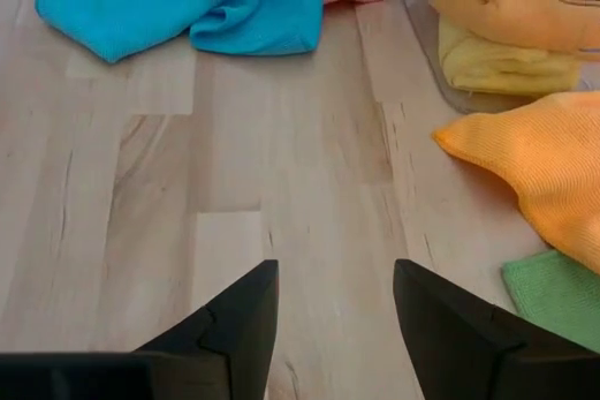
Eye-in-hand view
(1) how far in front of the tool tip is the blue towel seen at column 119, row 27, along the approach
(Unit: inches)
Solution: Estimated 8.3 inches.
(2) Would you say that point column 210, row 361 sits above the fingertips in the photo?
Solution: No.
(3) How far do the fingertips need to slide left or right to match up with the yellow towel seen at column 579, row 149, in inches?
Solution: Best guess: 6.5 inches right.
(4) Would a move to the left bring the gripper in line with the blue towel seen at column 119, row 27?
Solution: Yes.
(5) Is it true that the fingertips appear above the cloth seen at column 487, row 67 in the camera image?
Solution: No.
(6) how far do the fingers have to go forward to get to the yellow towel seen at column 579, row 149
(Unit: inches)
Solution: About 5.6 inches along the axis.
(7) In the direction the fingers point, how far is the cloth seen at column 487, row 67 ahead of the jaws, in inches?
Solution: 7.9 inches in the pointing direction.
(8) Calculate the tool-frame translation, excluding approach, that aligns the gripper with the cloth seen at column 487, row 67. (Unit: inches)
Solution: Move the gripper 4.8 inches right and 2.3 inches up.
